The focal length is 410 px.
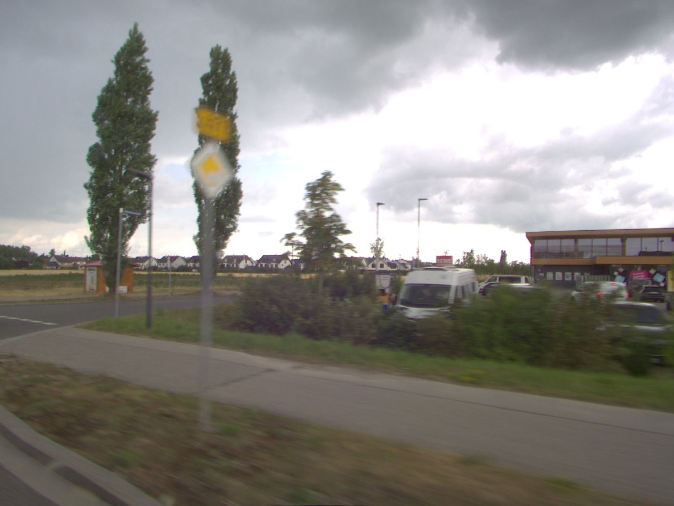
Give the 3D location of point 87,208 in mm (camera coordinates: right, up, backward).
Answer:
(-14408, 2500, -23195)

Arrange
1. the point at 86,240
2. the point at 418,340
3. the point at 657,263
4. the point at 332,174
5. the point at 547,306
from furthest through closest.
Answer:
the point at 657,263, the point at 86,240, the point at 332,174, the point at 418,340, the point at 547,306

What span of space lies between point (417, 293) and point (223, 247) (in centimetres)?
1775

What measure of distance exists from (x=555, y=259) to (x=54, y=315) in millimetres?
65333

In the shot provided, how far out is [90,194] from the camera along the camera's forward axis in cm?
2271

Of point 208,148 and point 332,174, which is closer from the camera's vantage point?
point 208,148

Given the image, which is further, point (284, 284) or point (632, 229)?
point (632, 229)

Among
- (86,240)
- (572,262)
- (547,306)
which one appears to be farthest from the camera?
(572,262)

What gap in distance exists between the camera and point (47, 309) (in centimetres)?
1633

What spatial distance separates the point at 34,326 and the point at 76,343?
4.30 meters

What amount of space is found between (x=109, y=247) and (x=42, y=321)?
1122 cm

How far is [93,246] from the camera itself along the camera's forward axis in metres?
22.8

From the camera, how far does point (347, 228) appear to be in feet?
44.6

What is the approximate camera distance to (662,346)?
9.03 metres

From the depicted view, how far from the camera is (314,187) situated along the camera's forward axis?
1341 centimetres

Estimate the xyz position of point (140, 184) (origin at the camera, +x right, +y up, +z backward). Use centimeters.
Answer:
(-1142, 380, -2351)

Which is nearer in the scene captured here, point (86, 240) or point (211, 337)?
point (211, 337)

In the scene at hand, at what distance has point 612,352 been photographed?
842 centimetres

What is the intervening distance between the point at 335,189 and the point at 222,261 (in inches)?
713

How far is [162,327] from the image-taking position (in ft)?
33.8

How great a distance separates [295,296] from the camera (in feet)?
38.0

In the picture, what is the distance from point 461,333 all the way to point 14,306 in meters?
18.5

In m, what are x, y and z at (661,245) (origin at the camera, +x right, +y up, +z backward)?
(44.79, 1.00, -59.52)
